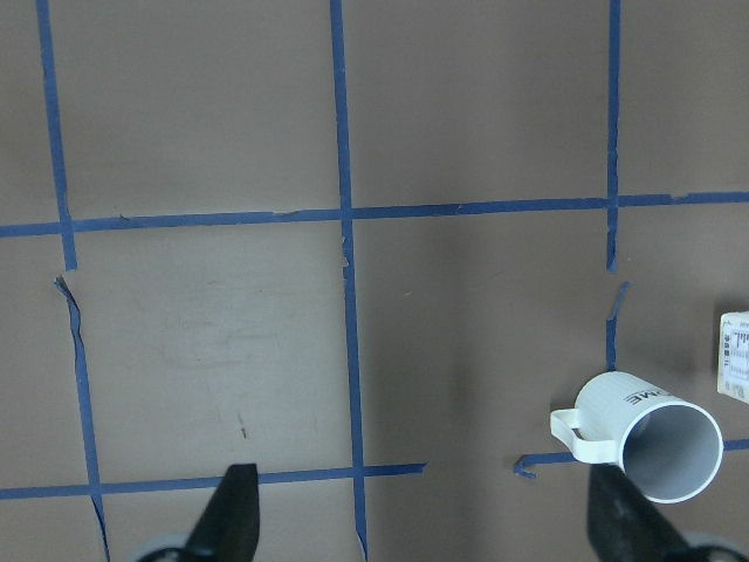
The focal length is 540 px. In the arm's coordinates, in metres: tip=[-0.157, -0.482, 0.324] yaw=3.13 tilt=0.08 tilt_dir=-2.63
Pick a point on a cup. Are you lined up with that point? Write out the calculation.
Cup: at (664, 430)
Going straight down, the gripper lands at: (370, 319)
Error right in the image ≈ 0.251 m
Error up in the image ≈ -0.100 m
Image right, in the arm's axes = (cos(yaw), sin(yaw)) = (cos(3.13), sin(3.13)) = (-1.000, 0.012)
Image up, in the arm's axes = (-sin(yaw), cos(yaw)) = (-0.012, -1.000)
Move = error right * image right + error up * image up = 0.251 * (-1.000, 0.012) + (-0.100) * (-0.012, -1.000) = (-0.250, 0.103) m
New position = tip + move = (-0.157, -0.482) + (-0.250, 0.103) = (-0.407, -0.379) m
Length of the move = sqrt((-0.250)^2 + 0.103^2) = 0.270 m
Lined up (within 0.02 m)? 0.270 >= 0.02, so no
